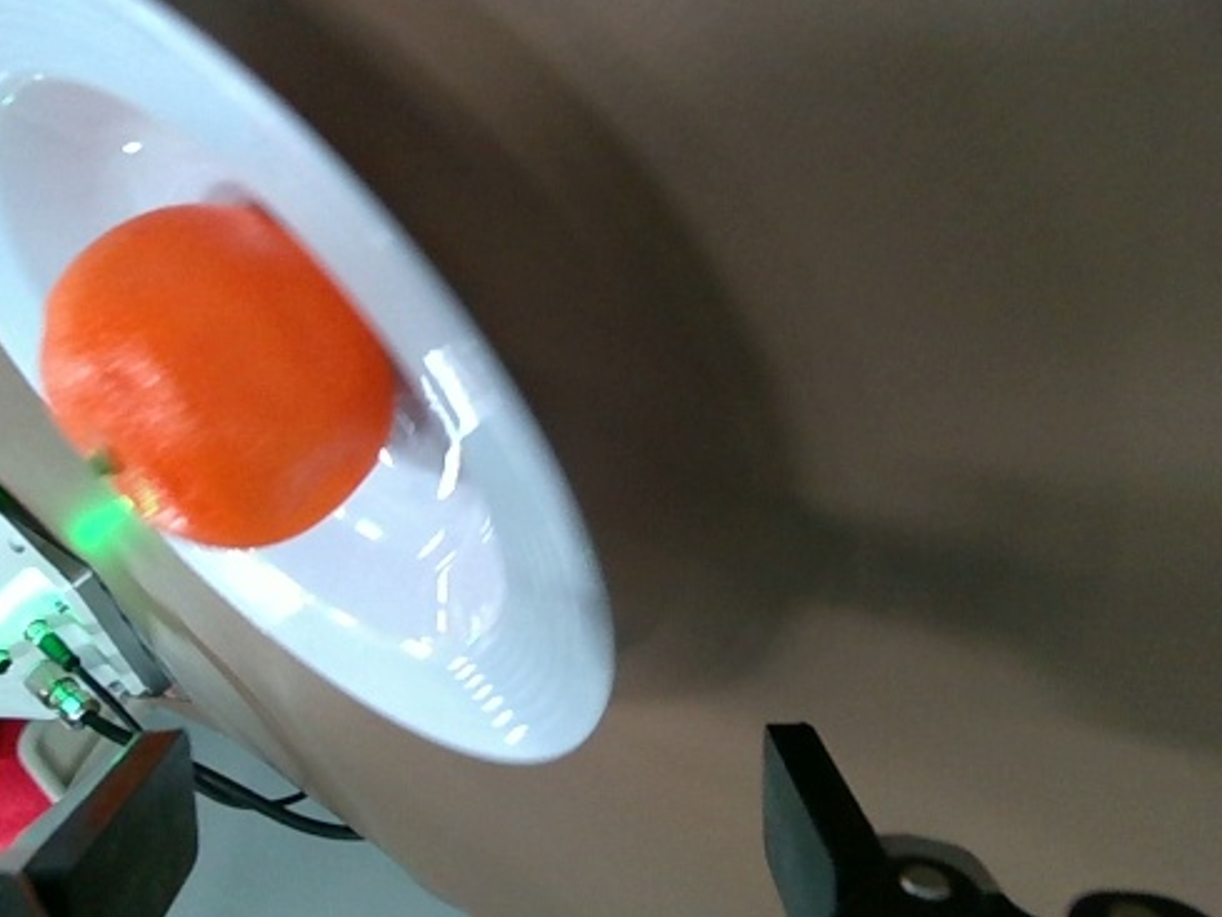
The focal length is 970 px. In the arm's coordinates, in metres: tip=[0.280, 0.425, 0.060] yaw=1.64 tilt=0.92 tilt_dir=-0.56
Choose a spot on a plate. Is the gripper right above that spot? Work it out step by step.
Plate: at (53, 108)
Where the gripper would land: (585, 613)
Gap right in the image ≈ -0.143 m
Gap up in the image ≈ 0.054 m
Image right, in the arm's axes = (cos(yaw), sin(yaw)) = (cos(1.64), sin(1.64)) = (-0.069, 0.998)
Image up, in the arm's axes = (-sin(yaw), cos(yaw)) = (-0.998, -0.069)
Move = gap right * image right + gap up * image up = -0.143 * (-0.069, 0.998) + 0.054 * (-0.998, -0.069) = (-0.044, -0.146) m
Target = tip + move = (0.280, 0.425) + (-0.044, -0.146) = (0.236, 0.279) m
Length of the move = sqrt((-0.044)^2 + (-0.146)^2) = 0.152 m
Lined up (within 0.02 m)? 0.152 >= 0.02, so no
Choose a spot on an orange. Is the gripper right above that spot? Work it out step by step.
Orange: at (216, 373)
Where the gripper would land: (585, 613)
Gap right in the image ≈ -0.076 m
Gap up in the image ≈ 0.030 m
Image right, in the arm's axes = (cos(yaw), sin(yaw)) = (cos(1.64), sin(1.64)) = (-0.069, 0.998)
Image up, in the arm's axes = (-sin(yaw), cos(yaw)) = (-0.998, -0.069)
Move = gap right * image right + gap up * image up = -0.076 * (-0.069, 0.998) + 0.030 * (-0.998, -0.069) = (-0.025, -0.078) m
Target = tip + move = (0.280, 0.425) + (-0.025, -0.078) = (0.255, 0.347) m
Length of the move = sqrt((-0.025)^2 + (-0.078)^2) = 0.082 m
Lined up (within 0.02 m)? 0.082 >= 0.02, so no
